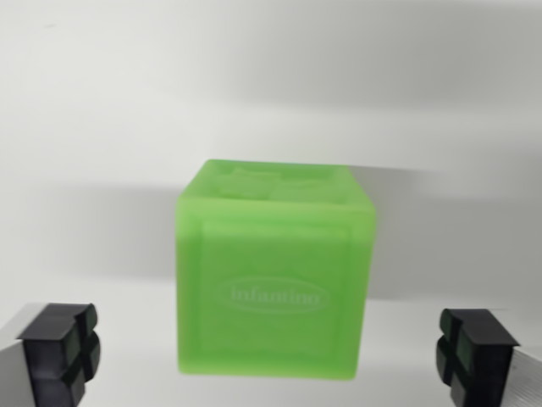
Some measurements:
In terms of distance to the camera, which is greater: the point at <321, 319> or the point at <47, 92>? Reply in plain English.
It would be the point at <47, 92>.

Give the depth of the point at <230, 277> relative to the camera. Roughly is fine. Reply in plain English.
Roughly 4 in.

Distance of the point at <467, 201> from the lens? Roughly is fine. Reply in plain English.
Close to 6 in.

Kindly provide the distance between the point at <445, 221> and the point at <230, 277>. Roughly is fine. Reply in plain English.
Just about 4 in.

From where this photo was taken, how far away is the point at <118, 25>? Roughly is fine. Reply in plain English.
6 in from the camera.

